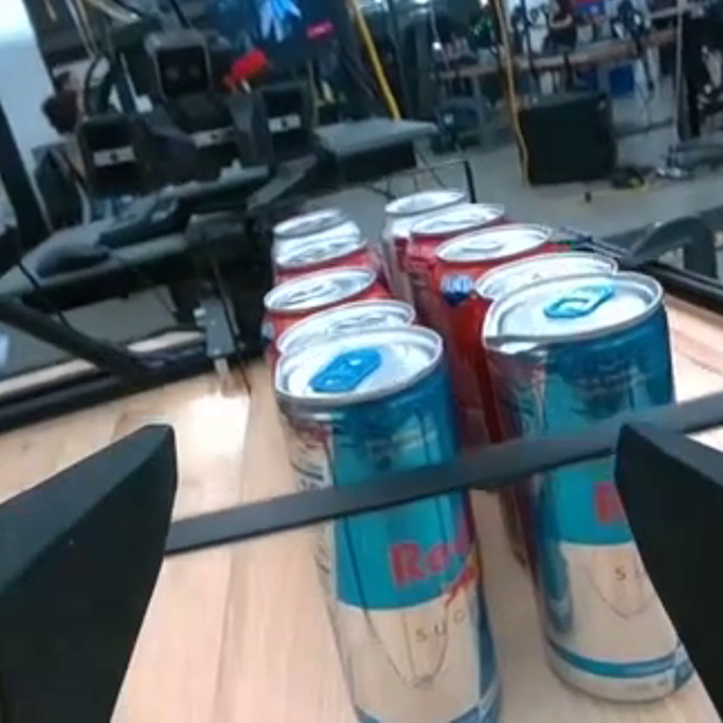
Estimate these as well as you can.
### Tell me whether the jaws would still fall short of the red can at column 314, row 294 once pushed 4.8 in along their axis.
Yes.

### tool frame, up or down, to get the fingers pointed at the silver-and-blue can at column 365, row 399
down

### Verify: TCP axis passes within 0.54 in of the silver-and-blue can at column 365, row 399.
No.

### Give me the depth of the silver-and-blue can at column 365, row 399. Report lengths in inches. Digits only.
7.7

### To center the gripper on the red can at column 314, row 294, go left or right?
left

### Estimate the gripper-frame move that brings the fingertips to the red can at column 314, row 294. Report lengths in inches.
left by 0.9, then down by 1.9, then forward by 8.7

